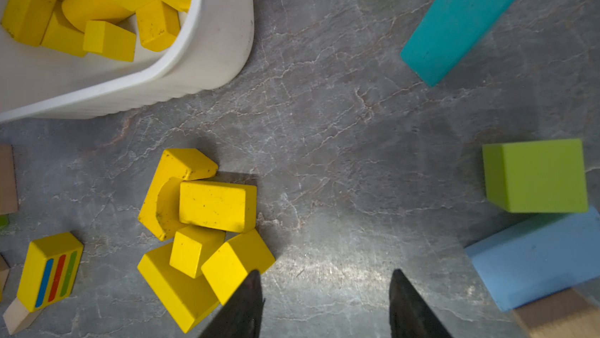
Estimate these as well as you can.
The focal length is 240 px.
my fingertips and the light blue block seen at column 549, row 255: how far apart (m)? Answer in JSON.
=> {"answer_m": 0.113}
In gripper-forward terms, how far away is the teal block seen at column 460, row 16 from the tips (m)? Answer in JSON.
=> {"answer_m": 0.073}
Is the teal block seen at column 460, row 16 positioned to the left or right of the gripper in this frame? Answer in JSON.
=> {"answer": "right"}
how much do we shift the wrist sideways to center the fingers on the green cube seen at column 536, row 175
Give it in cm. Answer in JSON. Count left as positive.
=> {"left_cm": -9.5}
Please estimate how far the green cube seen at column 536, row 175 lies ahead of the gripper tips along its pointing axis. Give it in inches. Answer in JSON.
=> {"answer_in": 1.2}
